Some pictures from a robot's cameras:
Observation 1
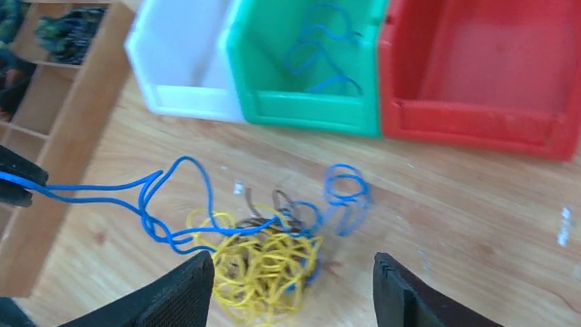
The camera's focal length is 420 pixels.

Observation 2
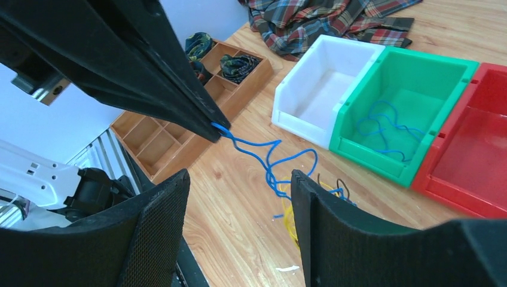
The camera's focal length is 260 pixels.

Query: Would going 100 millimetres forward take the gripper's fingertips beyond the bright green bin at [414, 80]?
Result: no
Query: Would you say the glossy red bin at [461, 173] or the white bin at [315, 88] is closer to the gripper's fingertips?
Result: the glossy red bin
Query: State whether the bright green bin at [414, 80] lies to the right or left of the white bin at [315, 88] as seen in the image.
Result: right
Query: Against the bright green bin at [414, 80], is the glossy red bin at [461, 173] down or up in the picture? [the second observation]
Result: down
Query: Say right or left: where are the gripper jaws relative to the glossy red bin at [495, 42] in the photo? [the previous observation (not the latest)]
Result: left
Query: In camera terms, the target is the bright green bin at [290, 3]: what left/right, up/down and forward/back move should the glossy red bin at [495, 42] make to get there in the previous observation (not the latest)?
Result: left 155 millimetres, up 53 millimetres, forward 50 millimetres
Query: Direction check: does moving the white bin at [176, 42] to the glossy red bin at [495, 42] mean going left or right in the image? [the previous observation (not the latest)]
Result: right
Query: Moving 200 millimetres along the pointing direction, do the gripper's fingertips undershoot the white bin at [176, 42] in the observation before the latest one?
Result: yes
